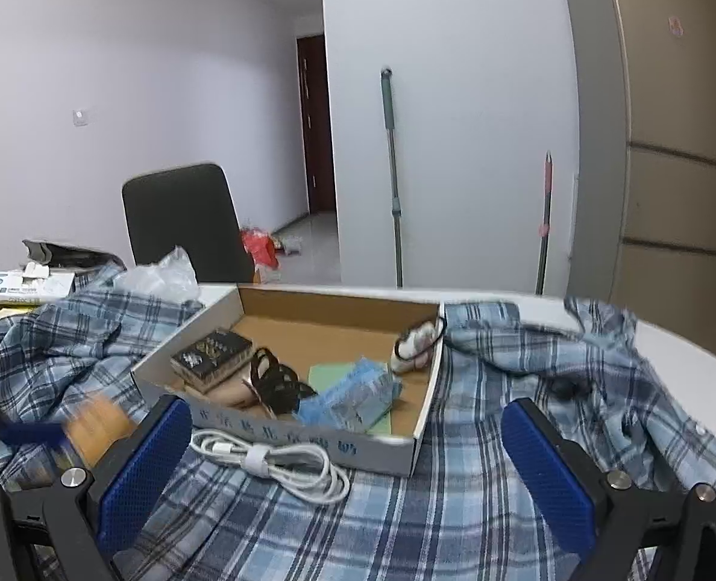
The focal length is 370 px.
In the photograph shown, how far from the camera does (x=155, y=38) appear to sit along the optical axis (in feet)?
5.483

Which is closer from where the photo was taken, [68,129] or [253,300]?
[253,300]

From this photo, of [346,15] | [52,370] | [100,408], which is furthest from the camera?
[346,15]

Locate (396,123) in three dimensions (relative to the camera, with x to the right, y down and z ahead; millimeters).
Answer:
(147, -623, 1277)

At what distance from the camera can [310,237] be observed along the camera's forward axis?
349.2 cm

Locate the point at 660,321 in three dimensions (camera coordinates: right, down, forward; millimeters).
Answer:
(884, 87, 808)

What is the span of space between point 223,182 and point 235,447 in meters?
1.021

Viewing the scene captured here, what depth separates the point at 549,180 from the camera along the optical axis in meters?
0.934

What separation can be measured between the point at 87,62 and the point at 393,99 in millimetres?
1603

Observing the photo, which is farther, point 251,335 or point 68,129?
point 68,129

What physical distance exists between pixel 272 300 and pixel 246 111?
301.3cm

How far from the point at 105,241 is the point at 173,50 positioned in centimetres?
136.6

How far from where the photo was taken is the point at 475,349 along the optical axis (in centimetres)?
34.3

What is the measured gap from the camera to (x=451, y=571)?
0.155 m

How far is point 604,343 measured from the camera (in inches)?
10.83

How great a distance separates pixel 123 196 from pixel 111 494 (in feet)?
3.916

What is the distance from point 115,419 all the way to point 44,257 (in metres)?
0.624

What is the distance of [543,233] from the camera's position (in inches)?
38.07

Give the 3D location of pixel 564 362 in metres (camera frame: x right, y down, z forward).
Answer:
(0.170, 0.059, 0.266)

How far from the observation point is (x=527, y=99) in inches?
43.51

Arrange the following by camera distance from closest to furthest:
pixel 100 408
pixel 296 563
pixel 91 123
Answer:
pixel 100 408
pixel 296 563
pixel 91 123

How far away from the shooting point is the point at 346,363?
34.5 centimetres
